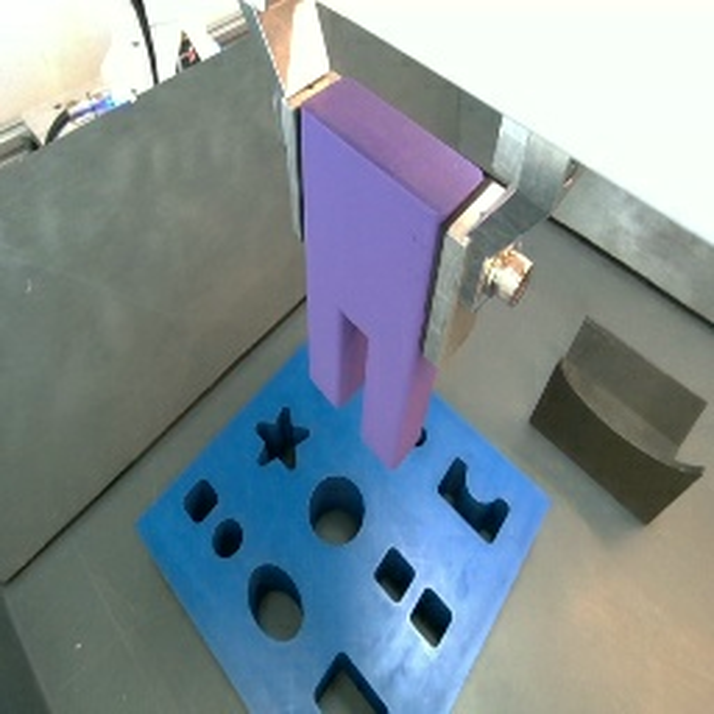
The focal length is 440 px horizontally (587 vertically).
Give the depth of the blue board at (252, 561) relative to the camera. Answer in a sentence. The picture puts the blue board at (252, 561) at a depth of 317 mm.
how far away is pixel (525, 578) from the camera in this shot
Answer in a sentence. The distance from the camera to pixel (525, 578) is 365 mm.
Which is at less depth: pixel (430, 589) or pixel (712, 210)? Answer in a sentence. Of pixel (430, 589) and pixel (712, 210), the lower depth value goes to pixel (712, 210).
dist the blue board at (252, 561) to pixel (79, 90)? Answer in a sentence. The vector from the blue board at (252, 561) to pixel (79, 90) has a length of 718 mm.
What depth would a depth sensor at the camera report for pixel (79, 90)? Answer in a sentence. In camera coordinates, pixel (79, 90) has a depth of 726 mm.
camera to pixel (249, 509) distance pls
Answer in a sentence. In this image, the depth of pixel (249, 509) is roughly 335 mm.
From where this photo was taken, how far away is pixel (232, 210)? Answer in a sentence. The depth of pixel (232, 210) is 449 mm.
